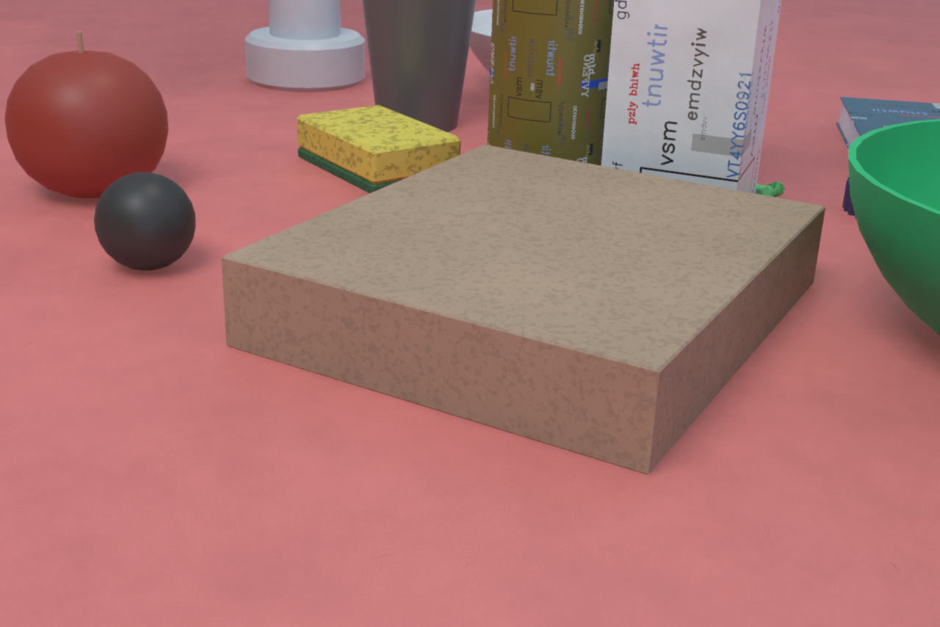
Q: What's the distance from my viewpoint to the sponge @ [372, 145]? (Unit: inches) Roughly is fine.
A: 24 in.
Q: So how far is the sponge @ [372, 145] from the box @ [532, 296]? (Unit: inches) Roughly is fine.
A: 10 in.
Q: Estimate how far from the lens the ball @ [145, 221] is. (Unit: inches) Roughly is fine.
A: 19 in.
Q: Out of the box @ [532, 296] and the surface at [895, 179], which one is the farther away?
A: The surface at [895, 179].
